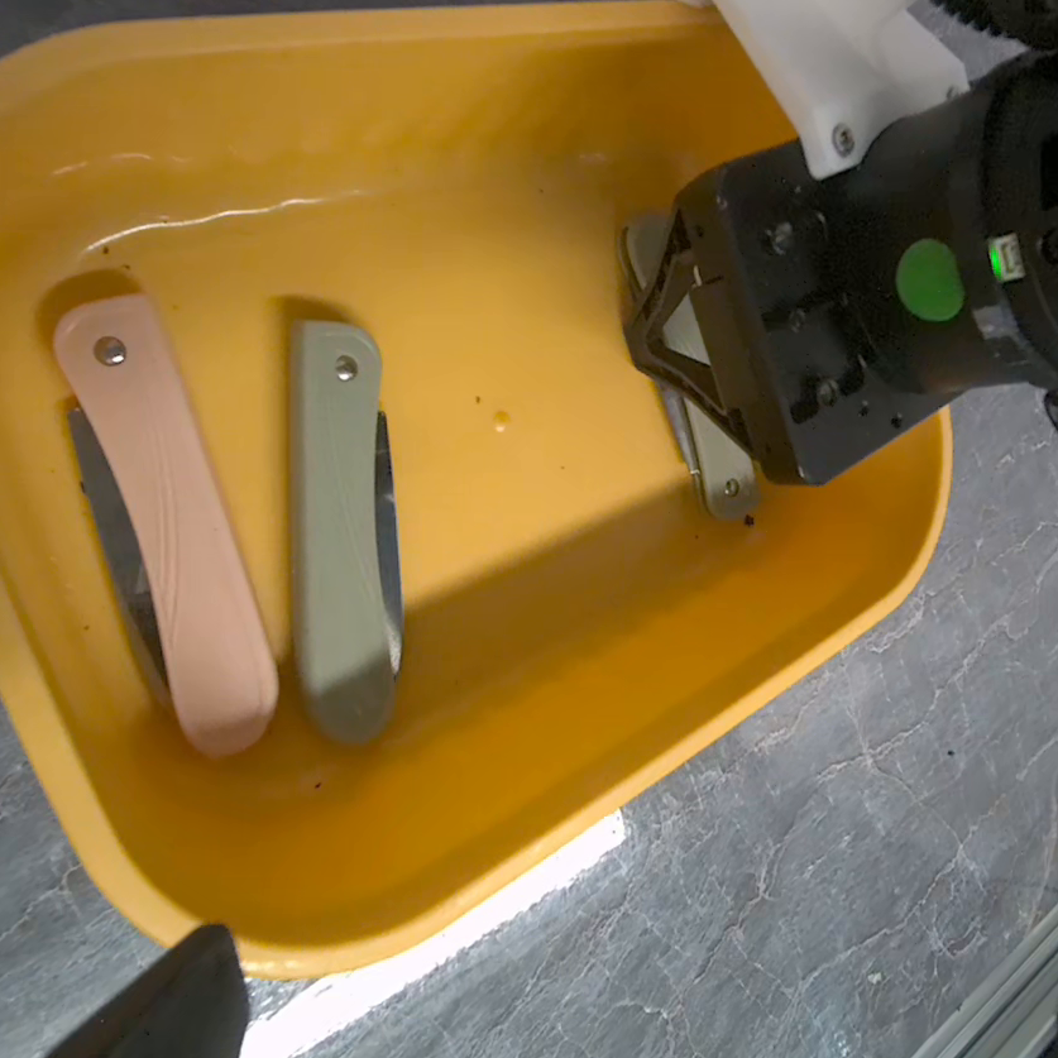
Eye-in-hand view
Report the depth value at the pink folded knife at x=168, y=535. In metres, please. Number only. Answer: 0.190
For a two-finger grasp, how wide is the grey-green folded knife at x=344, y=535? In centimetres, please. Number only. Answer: 2.5
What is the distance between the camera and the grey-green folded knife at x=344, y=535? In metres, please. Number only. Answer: 0.213
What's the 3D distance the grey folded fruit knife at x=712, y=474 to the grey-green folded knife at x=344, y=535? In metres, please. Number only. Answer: 0.125
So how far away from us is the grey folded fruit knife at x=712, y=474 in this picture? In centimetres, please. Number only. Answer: 28.8
